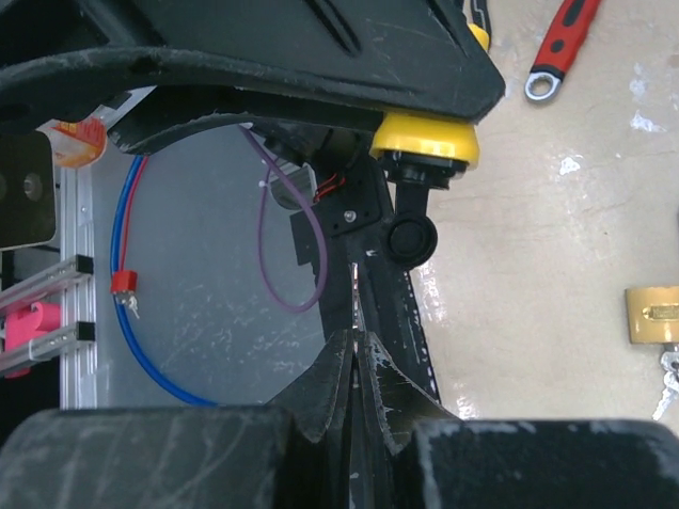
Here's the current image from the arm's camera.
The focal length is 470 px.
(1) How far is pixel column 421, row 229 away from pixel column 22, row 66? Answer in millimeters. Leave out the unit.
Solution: 124
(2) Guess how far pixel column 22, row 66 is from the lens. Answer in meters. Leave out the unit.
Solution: 0.096
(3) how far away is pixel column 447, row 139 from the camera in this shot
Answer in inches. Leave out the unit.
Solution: 4.5
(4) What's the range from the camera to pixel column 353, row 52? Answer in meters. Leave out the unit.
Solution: 0.108
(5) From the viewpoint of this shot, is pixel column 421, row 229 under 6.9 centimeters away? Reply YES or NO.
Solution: NO
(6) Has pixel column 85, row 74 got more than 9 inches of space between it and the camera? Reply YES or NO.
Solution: NO
